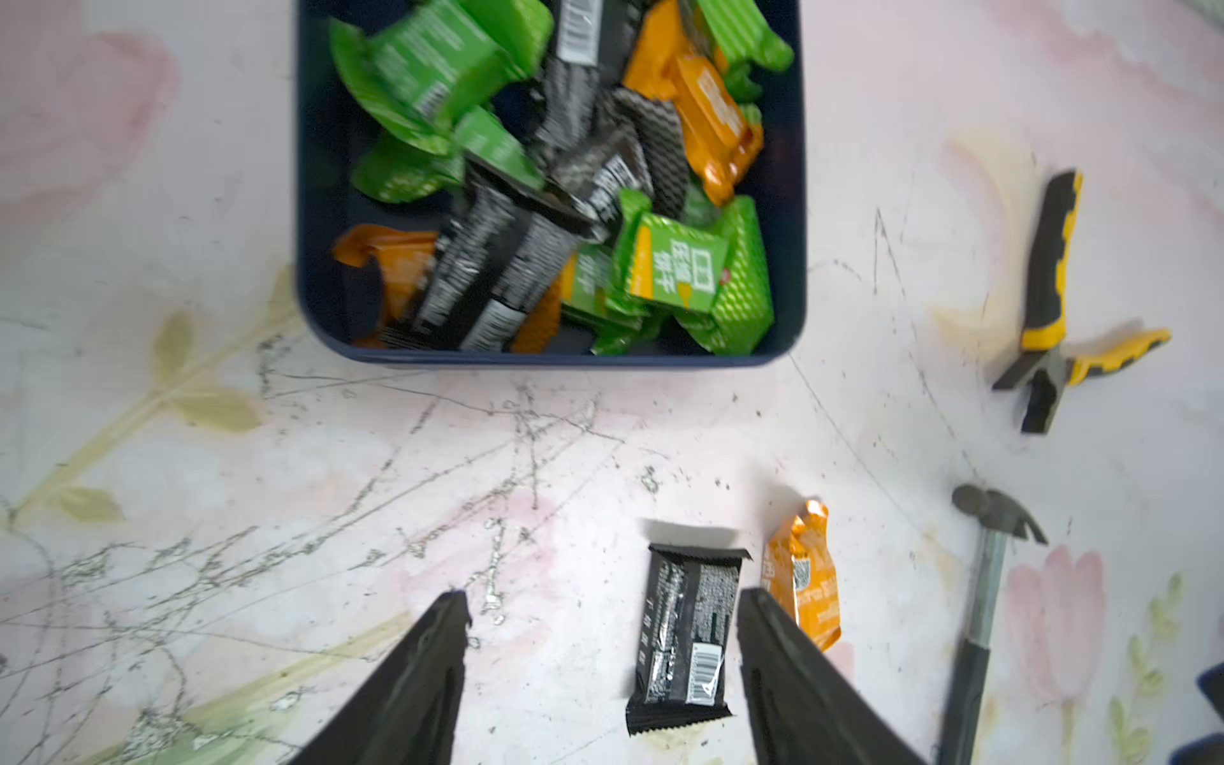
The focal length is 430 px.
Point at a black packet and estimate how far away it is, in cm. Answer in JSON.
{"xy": [695, 575], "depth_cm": 20.5}
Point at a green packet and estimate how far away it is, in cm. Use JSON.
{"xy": [418, 72], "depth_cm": 16.7}
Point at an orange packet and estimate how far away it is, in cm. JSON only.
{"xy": [797, 567], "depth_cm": 20.4}
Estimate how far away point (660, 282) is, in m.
0.179
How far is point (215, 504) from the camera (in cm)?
16.6
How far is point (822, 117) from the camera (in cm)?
25.7
